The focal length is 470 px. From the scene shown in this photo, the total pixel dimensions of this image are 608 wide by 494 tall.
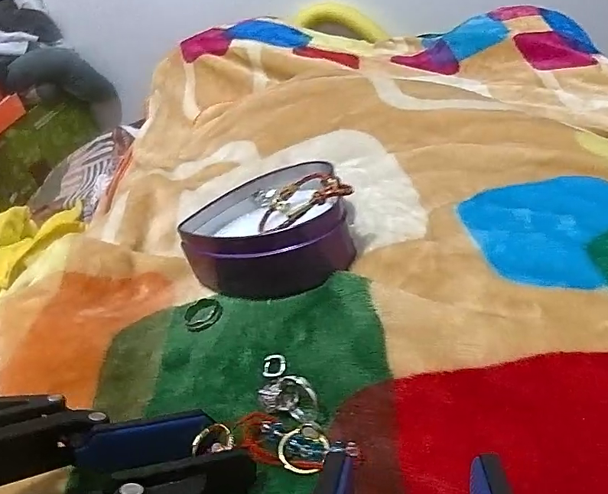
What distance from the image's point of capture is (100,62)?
170.0 centimetres

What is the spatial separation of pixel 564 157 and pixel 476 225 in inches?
3.46

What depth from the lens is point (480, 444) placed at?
0.135 metres

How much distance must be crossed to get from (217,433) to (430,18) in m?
1.500

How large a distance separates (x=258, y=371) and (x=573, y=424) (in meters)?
0.130

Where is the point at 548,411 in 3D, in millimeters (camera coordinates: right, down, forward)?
(80, 53, 133)

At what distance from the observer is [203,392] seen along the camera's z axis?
0.202 m

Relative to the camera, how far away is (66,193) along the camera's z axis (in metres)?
1.152

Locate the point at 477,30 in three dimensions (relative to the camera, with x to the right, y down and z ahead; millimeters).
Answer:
(262, -376, 698)

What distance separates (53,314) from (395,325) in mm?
206

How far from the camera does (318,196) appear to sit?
0.774ft

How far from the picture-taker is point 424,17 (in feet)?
4.478

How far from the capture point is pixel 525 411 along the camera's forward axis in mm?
137

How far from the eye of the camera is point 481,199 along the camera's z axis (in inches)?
10.10

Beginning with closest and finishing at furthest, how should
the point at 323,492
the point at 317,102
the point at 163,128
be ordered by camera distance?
1. the point at 323,492
2. the point at 317,102
3. the point at 163,128

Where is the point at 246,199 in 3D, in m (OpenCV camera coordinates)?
(-0.037, -0.031, 0.303)

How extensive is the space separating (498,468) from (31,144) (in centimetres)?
185.5

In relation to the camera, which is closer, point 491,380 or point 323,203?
point 491,380

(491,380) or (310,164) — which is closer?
(491,380)

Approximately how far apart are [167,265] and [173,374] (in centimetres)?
9.8

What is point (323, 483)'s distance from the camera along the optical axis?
0.094 metres

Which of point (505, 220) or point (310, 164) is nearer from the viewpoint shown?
point (505, 220)

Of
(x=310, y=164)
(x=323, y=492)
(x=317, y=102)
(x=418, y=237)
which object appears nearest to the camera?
(x=323, y=492)
